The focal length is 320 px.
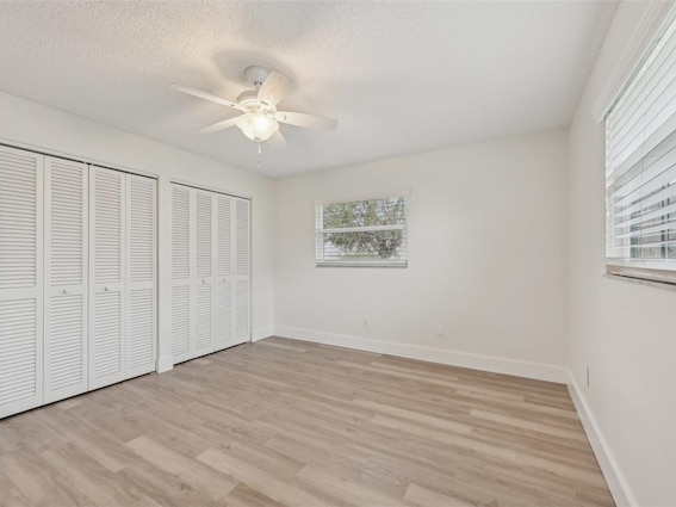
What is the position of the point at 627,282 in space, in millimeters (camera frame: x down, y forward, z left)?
(133, 1493, -1345)

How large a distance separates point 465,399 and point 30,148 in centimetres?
401

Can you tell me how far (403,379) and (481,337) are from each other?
974 millimetres

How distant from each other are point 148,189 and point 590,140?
3805mm

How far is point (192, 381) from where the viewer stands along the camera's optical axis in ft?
9.92

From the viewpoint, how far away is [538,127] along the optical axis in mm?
2924

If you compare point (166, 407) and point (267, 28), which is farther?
point (166, 407)

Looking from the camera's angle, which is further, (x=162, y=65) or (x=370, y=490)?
(x=162, y=65)

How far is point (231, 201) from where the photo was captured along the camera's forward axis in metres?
4.14

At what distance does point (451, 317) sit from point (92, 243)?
141 inches

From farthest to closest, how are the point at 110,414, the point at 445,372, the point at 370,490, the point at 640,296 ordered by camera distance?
the point at 445,372, the point at 110,414, the point at 370,490, the point at 640,296

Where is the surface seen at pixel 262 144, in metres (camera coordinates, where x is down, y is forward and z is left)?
(-1.13, 3.29, 0.79)

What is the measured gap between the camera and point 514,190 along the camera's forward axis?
10.4ft

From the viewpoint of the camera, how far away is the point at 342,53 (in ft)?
6.05

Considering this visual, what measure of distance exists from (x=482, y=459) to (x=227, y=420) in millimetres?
1709

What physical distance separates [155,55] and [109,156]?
1476mm

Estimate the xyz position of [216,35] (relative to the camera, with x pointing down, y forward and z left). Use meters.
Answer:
(-1.17, 1.69, 0.65)

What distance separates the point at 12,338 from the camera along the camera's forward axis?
234cm

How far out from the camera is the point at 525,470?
1767mm

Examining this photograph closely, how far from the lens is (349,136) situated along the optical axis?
10.3 ft

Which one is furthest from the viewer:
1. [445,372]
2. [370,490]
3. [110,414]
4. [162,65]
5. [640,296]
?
[445,372]

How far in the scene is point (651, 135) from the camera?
4.25ft

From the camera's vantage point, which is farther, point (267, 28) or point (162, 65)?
point (162, 65)
